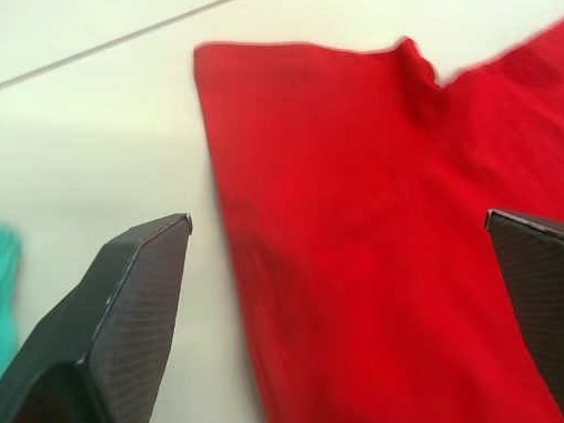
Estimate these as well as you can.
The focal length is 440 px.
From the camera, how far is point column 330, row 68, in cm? That's 22 cm.
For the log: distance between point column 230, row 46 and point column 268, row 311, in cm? About 14 cm, straight-line.
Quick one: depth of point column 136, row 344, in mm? That's 68 mm.
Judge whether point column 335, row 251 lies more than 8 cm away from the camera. Yes.
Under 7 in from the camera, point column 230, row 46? No.
